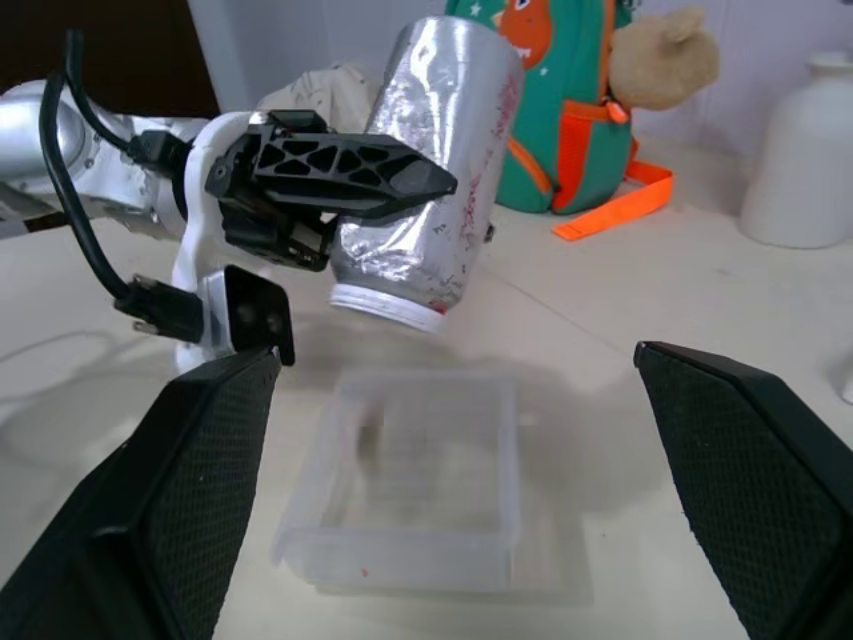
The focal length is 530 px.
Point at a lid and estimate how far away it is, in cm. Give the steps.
Pixel: (348, 296)
Opposite edges: (332, 291), (442, 323)
Size in the image = sqrt((442 - 332)**2 + (323 - 291)**2) = 115 px
True size ~ 4.3 cm
Depth = focal length * true size / size in the image = 530 * 4.3 / 115 = 19.8 cm
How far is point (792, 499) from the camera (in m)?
0.062
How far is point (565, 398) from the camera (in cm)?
33.1
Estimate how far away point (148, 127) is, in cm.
25.0
